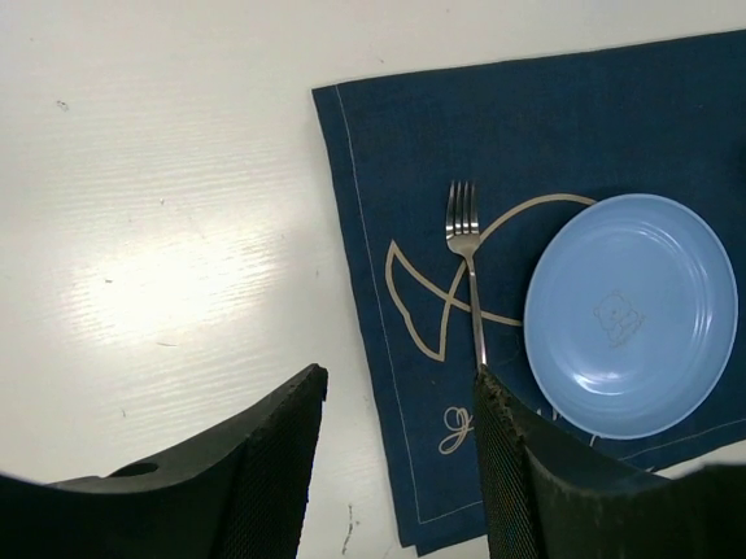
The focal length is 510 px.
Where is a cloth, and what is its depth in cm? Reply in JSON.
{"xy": [679, 119], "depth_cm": 42.7}
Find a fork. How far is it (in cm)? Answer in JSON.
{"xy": [462, 214], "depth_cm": 38.9}
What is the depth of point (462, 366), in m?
0.405
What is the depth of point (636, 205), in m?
0.408
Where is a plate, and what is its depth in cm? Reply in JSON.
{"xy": [632, 301], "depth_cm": 43.3}
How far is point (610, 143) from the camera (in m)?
0.415
